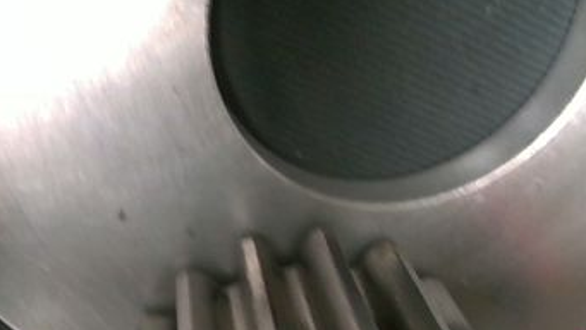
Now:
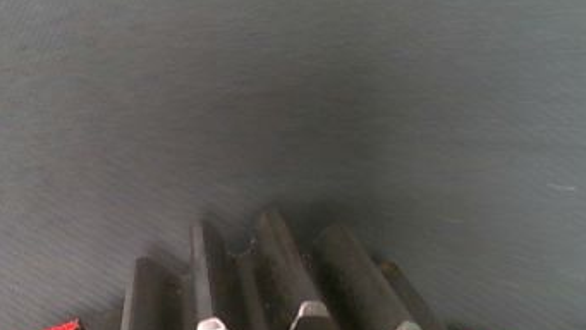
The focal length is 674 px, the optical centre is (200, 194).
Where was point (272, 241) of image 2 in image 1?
on the gripper
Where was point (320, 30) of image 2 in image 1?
out of view
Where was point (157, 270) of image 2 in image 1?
on the gripper
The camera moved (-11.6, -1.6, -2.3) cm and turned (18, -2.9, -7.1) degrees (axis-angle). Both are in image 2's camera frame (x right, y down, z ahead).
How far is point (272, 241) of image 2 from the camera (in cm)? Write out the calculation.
Match in image 1: it moves with the camera, so can't triangulate
Estimated depth ≈ 9.3 cm
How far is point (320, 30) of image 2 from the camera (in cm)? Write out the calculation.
Match in image 1: out of view, so can't triangulate
Estimated depth ≈ 10.3 cm
